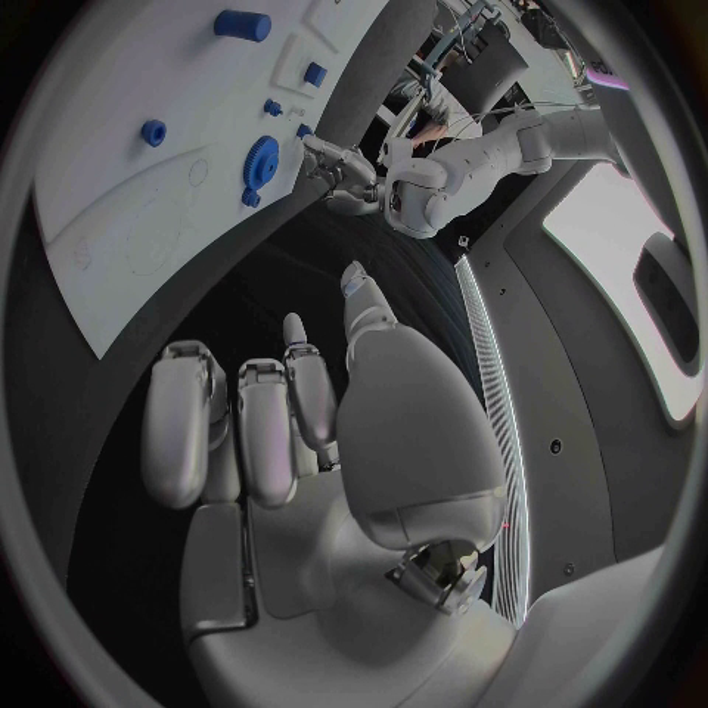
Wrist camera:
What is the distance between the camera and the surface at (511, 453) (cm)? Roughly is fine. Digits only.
96

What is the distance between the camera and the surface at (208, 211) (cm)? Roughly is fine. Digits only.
17

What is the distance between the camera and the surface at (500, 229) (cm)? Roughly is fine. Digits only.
203

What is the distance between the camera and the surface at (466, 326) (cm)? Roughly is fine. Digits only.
181

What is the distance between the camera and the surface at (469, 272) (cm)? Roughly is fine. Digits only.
236

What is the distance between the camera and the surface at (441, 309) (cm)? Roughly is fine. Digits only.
159

